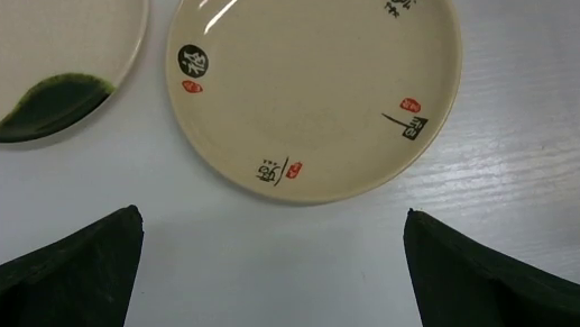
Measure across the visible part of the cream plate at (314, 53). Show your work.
True size: about 15.3 cm
Edges: (167, 58), (460, 58)
Apparent size = 460 - 167 = 293 px
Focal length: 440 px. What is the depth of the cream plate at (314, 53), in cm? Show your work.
Distance = focal length * true size / apparent size = 440 * 15.3 / 293 = 23.0 cm
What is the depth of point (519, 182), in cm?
22.3
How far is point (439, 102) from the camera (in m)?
0.225
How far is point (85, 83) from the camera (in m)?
0.249
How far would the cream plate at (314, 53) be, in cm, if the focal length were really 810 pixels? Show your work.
Distance = focal length * true size / apparent size = 810 * 15.3 / 293 = 42.3 cm
